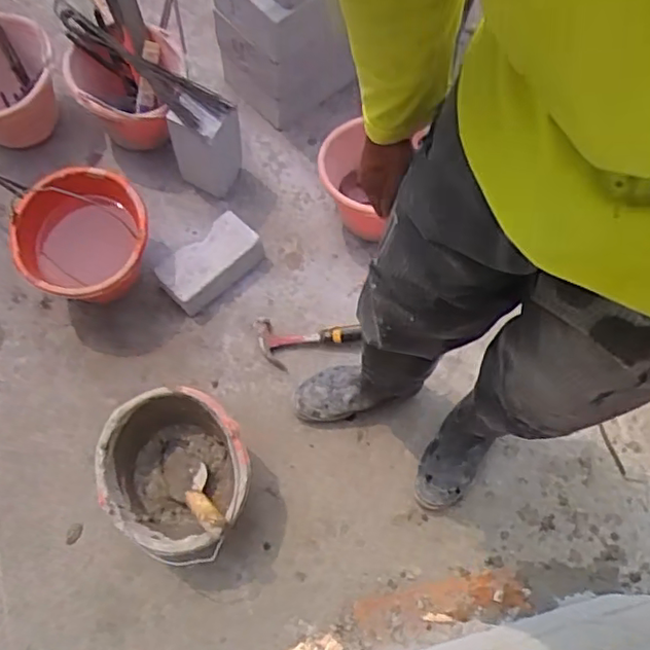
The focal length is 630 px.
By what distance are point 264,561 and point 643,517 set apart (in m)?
0.71

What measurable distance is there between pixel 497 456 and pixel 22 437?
0.88 metres

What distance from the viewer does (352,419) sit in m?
1.18

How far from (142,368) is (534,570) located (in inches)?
31.64

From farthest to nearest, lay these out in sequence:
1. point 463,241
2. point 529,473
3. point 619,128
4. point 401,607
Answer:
point 529,473, point 401,607, point 463,241, point 619,128

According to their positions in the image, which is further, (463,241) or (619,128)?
(463,241)

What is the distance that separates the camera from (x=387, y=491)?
1.15m

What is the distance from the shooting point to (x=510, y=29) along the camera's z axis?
0.31 metres

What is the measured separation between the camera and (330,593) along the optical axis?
3.509 ft

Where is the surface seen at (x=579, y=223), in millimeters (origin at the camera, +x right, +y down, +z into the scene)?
(176, -70, 440)

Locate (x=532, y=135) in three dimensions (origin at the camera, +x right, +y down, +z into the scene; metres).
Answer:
(0.139, -0.127, 0.430)

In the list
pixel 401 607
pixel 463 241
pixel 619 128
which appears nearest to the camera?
pixel 619 128

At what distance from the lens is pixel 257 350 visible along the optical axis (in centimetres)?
122.1

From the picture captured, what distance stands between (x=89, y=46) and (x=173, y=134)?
0.815 ft

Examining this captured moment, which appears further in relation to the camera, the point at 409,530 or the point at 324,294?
the point at 324,294

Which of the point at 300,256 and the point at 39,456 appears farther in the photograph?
the point at 300,256

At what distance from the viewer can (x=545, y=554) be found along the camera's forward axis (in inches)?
43.86

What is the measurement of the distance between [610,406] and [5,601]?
995 millimetres

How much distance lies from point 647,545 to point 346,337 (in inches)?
26.27

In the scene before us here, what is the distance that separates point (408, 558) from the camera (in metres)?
1.09

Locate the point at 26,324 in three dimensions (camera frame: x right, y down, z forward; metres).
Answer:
(-0.583, 0.000, 1.219)

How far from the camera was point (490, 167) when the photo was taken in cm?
50.3

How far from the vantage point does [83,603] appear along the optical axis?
1.05m
